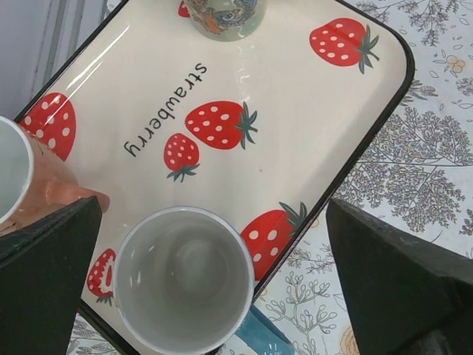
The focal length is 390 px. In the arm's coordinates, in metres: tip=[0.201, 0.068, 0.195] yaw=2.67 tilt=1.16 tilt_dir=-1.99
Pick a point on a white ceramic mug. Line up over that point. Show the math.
White ceramic mug: pixel (184, 263)
Where the gripper would land: (226, 229)
Offset right in the picture ≈ -0.041 m
Offset up in the picture ≈ -0.017 m
Picture right, in the arm's axes = (cos(yaw), sin(yaw)) = (cos(2.67), sin(2.67)) = (-0.891, 0.454)
Picture up, in the arm's axes = (-sin(yaw), cos(yaw)) = (-0.454, -0.891)
Move = offset right × picture right + offset up × picture up = -0.041 × (-0.891, 0.454) + (-0.017) × (-0.454, -0.891) = (0.044, -0.003) m
Goal = tip + move = (0.201, 0.068) + (0.044, -0.003) = (0.245, 0.065) m
Length of the move = √(0.044² + (-0.003)²) = 0.044 m
Already lined up (within 0.02 m)? 0.044 ≥ 0.02, so no
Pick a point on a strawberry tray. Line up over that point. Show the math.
Strawberry tray: pixel (227, 128)
Where the gripper would land: (226, 229)
Offset right in the picture ≈ -0.007 m
Offset up in the picture ≈ 0.101 m
Picture right, in the arm's axes = (cos(yaw), sin(yaw)) = (cos(2.67), sin(2.67)) = (-0.891, 0.454)
Picture up, in the arm's axes = (-sin(yaw), cos(yaw)) = (-0.454, -0.891)
Move = offset right × picture right + offset up × picture up = -0.007 × (-0.891, 0.454) + 0.101 × (-0.454, -0.891) = (-0.040, -0.093) m
Goal = tip + move = (0.201, 0.068) + (-0.040, -0.093) = (0.161, -0.025) m
Length of the move = √((-0.040)² + (-0.093)²) = 0.101 m
Already lined up (within 0.02 m)? 0.101 ≥ 0.02, so no
